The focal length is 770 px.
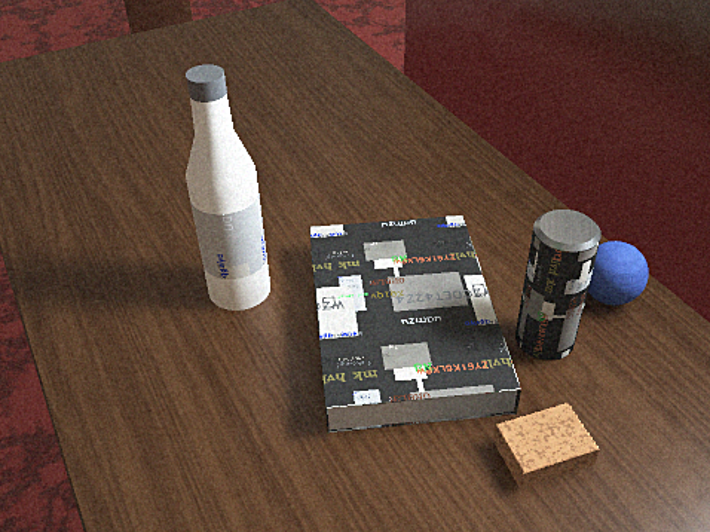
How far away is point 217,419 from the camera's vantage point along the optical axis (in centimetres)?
64.4

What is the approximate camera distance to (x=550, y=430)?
601mm

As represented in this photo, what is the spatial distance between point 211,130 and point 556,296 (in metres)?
0.310

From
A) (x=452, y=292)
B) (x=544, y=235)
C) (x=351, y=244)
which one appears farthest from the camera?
(x=351, y=244)

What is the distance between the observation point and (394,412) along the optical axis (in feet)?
2.052

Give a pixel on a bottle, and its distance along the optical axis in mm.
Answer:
(225, 198), 654 mm

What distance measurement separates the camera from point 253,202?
67.7 centimetres

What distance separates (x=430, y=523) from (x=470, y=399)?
0.107m

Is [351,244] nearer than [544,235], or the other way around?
[544,235]

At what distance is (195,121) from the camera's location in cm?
62.8

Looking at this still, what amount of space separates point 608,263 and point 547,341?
100 millimetres

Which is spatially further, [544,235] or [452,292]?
[452,292]

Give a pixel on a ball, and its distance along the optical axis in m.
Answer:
(618,274), 0.695 m

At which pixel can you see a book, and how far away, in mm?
(407,326), 675 mm

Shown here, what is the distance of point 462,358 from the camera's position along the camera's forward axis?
0.645 meters

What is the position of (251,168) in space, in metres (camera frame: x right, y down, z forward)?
(-0.088, -0.083, 0.665)

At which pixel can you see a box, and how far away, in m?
(545,445), 0.590 m

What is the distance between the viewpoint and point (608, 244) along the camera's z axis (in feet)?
2.343

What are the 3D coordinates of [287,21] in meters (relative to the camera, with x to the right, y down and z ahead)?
(-0.107, -0.386, 1.228)

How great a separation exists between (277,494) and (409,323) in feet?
0.609

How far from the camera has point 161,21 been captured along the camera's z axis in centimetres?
264.2
